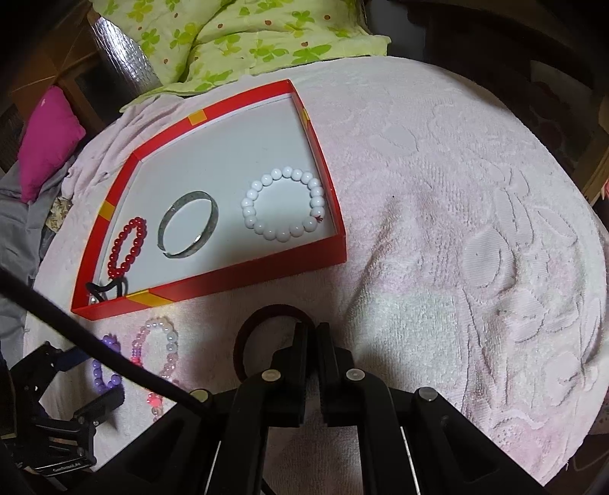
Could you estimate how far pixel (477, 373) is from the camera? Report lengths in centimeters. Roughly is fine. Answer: 10 centimetres
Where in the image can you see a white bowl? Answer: not in frame
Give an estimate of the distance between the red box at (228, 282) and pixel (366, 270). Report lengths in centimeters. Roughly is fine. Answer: 8 centimetres
